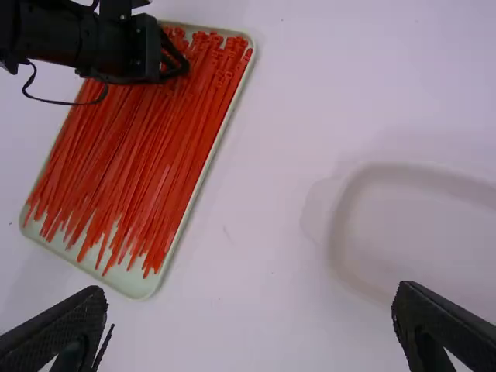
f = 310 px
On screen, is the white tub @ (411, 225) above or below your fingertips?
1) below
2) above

2

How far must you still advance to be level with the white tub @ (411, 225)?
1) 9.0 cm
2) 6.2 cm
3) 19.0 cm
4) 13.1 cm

3

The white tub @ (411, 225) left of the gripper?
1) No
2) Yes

1

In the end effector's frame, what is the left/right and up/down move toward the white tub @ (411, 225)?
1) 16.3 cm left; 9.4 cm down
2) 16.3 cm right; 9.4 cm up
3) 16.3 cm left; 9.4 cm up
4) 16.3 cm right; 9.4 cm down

4

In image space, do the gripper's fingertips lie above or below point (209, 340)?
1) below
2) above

2

